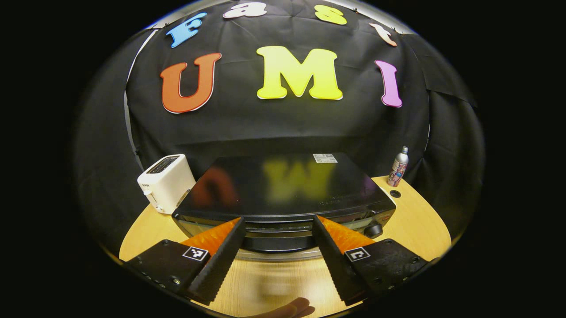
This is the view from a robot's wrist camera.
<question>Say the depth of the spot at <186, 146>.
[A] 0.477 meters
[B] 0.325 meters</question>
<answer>A</answer>
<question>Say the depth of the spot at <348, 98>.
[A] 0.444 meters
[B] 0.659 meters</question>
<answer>A</answer>
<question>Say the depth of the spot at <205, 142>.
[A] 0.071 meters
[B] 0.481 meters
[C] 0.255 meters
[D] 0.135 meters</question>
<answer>B</answer>
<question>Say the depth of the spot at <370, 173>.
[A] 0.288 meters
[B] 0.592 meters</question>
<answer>B</answer>
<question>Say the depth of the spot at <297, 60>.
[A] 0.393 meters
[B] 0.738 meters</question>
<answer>A</answer>
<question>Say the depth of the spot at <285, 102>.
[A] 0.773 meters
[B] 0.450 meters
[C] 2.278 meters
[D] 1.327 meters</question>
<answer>B</answer>
